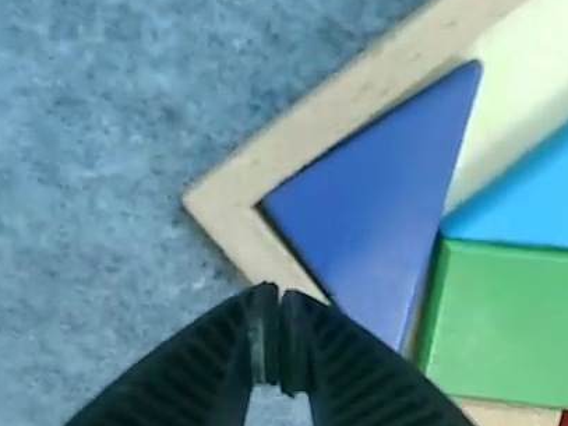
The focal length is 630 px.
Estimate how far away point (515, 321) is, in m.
0.13
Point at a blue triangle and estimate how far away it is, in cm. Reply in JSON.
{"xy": [359, 215], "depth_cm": 12.0}
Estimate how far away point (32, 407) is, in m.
0.15
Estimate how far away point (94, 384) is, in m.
0.14
